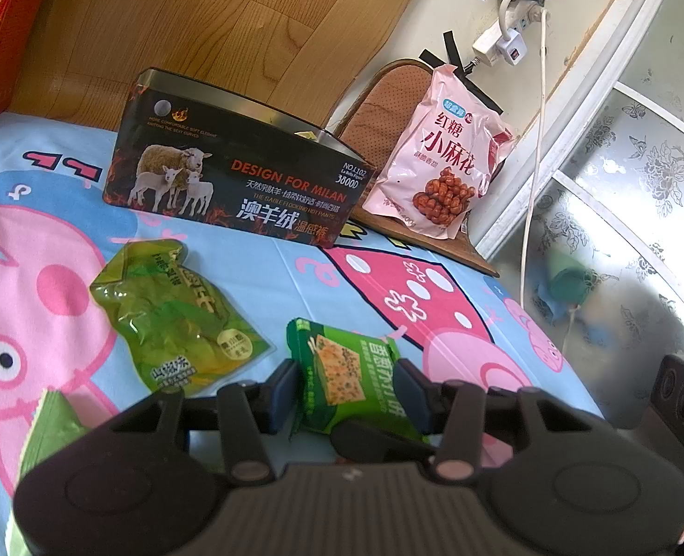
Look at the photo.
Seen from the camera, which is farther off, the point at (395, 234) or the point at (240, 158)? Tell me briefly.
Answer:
the point at (395, 234)
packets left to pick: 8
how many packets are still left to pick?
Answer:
There are 8 packets left to pick.
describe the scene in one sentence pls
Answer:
A black gripper reaches over a blue cartoon-print sheet with green snack packets on it, with a dark box with sheep on it and a pink snack bag behind.
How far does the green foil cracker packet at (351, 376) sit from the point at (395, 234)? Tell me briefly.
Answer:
About 302mm apart.
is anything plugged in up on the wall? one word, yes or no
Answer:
Yes
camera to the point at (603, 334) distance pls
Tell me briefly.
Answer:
Somewhere near 521mm.
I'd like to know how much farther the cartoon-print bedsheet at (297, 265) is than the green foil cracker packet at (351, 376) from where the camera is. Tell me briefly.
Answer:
Something like 106mm.
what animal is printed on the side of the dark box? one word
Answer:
Sheep
